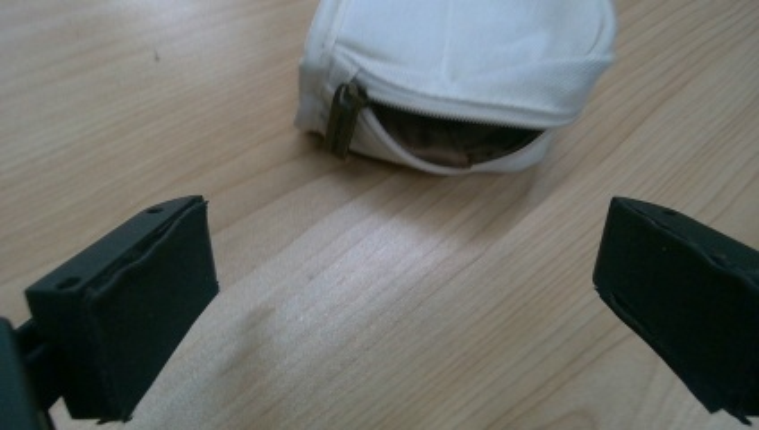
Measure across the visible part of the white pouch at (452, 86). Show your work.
Actual span ≈ 9.2 cm
Endpoints: (299, 86), (591, 86)
Span in pixels = 591 - 299 = 292 px
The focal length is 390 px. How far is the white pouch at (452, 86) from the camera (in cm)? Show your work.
Distance from the camera = focal length · actual span / span in pixels = 390 · 9.2 / 292 = 12.3 cm
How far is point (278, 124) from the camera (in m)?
0.156
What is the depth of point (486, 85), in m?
0.120
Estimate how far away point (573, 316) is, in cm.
12.6
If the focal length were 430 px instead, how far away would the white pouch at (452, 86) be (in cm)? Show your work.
Distance from the camera = focal length · actual span / span in pixels = 430 · 9.2 / 292 = 13.5 cm
